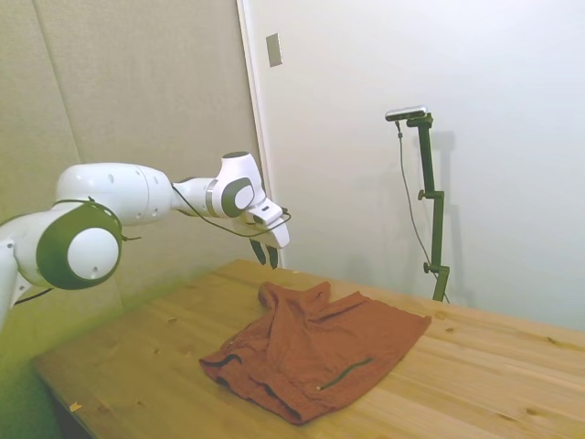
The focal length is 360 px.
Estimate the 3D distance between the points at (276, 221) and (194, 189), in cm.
21.8
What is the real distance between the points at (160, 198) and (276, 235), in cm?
35.2
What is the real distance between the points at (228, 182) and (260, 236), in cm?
21.3
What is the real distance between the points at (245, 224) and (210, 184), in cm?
20.6
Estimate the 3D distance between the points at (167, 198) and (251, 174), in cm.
28.0
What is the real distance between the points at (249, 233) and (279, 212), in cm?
14.8
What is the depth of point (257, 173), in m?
0.90
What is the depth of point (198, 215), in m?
0.88
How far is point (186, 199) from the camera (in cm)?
85.2
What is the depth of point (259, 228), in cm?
96.9
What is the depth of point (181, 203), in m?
0.84
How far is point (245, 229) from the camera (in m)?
1.02
